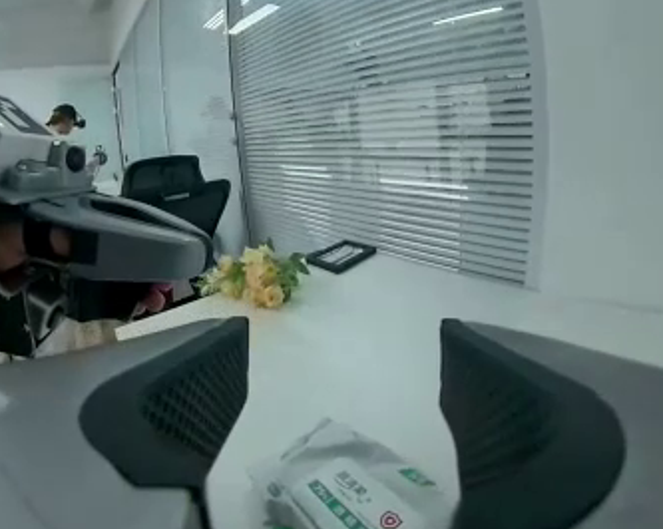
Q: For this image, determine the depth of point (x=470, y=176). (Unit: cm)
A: Approx. 62.3 cm
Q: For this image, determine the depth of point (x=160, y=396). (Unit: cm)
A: Approx. 6.6 cm
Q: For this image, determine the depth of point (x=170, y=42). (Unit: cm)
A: Approx. 151.6 cm
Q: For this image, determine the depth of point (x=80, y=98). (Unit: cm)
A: Approx. 341.1 cm
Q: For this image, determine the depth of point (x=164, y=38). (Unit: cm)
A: Approx. 158.2 cm
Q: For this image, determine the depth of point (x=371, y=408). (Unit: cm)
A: Approx. 40.0 cm
